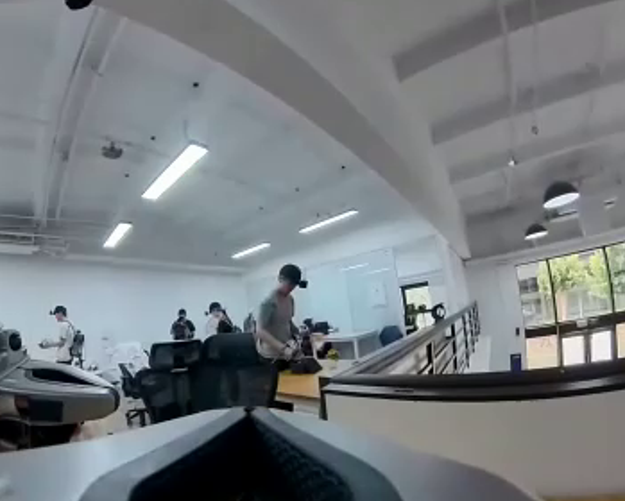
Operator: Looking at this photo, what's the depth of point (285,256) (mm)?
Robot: Around 6597 millimeters.
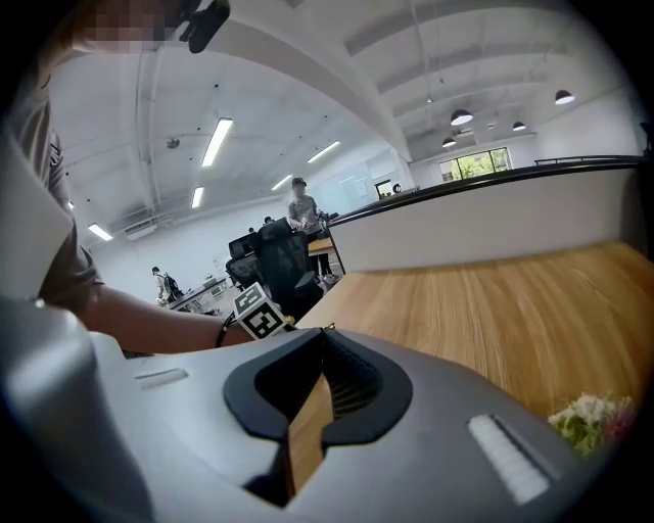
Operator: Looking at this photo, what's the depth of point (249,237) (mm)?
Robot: Around 1351 millimeters.
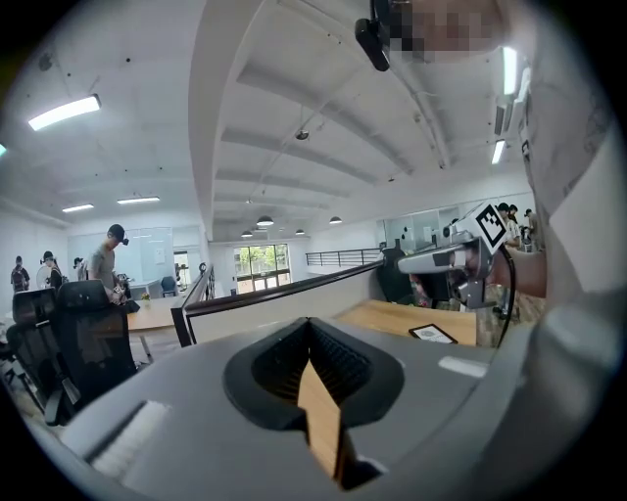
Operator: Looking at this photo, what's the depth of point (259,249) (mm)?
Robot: Around 6752 millimeters.
